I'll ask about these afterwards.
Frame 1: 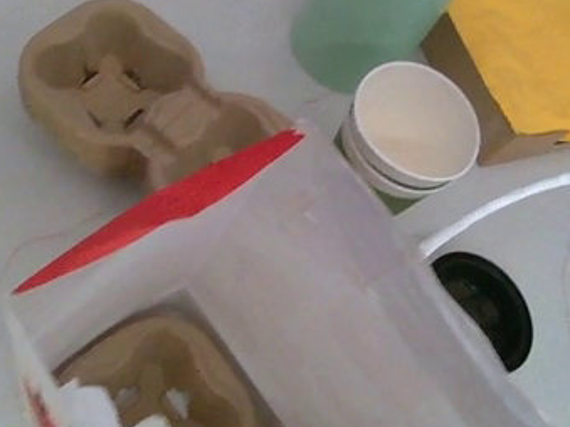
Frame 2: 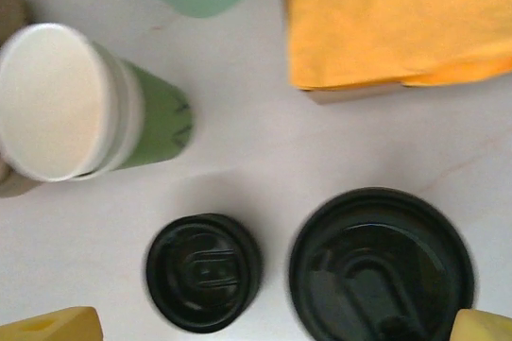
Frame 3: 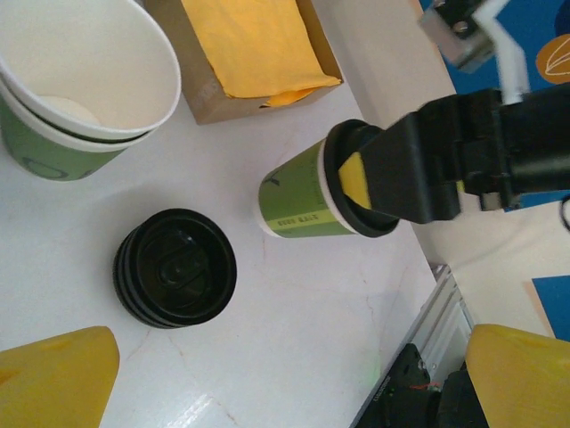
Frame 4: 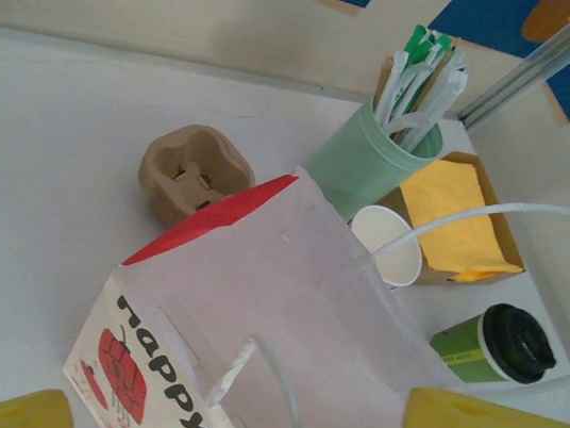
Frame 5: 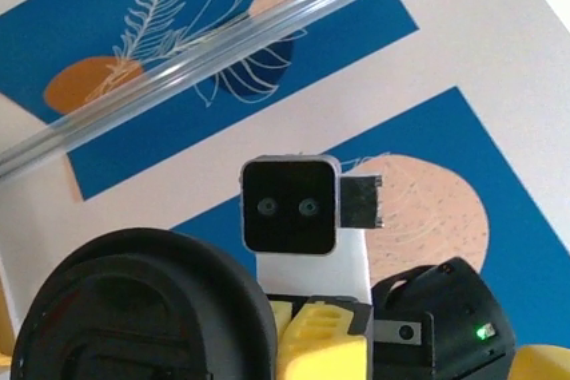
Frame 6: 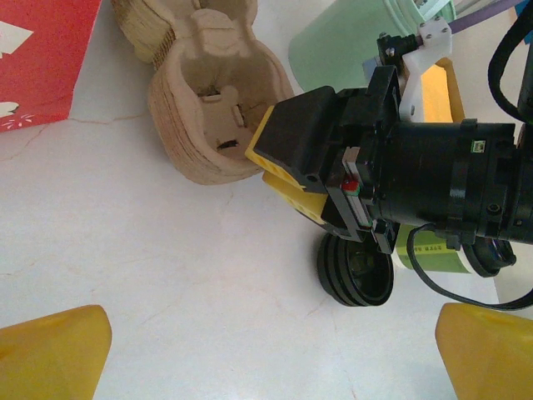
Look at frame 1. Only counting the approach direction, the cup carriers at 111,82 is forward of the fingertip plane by 0.37 metres.
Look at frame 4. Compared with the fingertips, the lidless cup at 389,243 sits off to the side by 0.15 metres to the right.
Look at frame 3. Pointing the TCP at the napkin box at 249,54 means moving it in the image up.
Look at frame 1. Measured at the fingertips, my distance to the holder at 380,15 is 0.43 metres.
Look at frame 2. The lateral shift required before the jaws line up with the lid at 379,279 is 0.05 metres to the right.
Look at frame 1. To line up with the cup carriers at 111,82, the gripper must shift left.
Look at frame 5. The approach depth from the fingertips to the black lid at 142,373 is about 0.03 metres.
